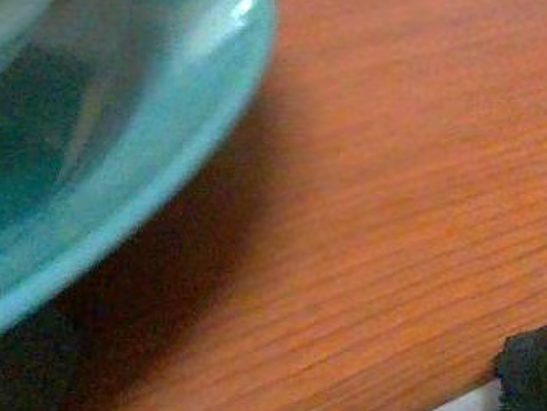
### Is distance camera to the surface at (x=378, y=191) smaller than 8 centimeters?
no

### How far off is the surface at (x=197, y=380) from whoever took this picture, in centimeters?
10.5 centimeters

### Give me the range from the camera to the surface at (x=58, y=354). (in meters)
0.085 meters

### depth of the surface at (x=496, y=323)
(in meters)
0.116 meters

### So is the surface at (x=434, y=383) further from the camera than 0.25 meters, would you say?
no

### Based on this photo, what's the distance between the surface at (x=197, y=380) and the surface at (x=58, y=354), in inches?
1.1 inches

